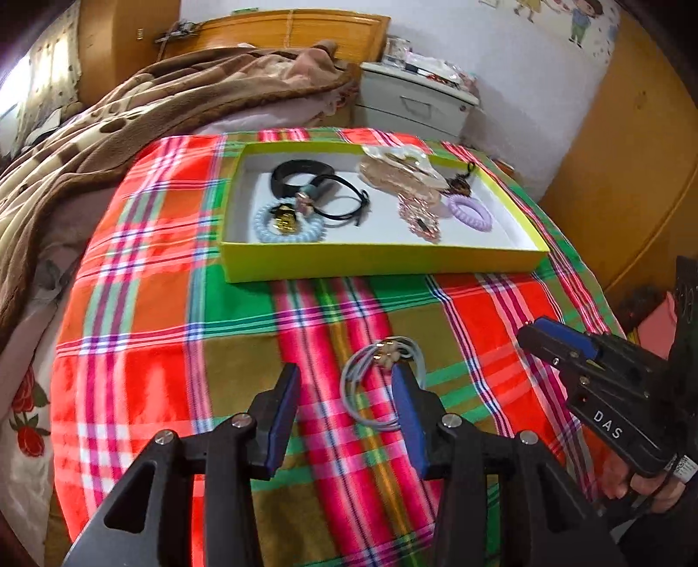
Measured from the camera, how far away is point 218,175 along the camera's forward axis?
22.8 centimetres

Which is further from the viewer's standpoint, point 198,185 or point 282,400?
point 198,185

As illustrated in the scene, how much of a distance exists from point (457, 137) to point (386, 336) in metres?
0.904

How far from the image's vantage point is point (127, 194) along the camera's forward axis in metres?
0.194

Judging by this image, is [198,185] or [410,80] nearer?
[198,185]

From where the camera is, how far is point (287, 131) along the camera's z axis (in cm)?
30.9

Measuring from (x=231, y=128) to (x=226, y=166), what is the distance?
0.263 m

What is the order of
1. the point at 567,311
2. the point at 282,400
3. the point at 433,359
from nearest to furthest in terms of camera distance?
the point at 282,400 → the point at 433,359 → the point at 567,311

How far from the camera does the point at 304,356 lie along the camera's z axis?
143mm

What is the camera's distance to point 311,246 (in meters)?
0.148

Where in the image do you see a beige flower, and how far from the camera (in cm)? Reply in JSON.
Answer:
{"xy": [382, 380], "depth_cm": 14.4}

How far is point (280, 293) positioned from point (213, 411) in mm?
81

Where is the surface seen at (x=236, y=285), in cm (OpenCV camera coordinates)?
(-6.9, -0.9, 16.0)

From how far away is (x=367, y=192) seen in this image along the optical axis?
24.1cm

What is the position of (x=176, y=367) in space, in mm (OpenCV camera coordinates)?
(-91, 37, 121)

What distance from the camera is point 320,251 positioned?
153mm

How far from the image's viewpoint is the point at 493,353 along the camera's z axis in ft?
0.540

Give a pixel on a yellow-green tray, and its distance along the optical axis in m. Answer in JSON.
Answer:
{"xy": [380, 262], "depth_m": 0.170}

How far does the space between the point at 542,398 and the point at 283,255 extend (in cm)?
20.5
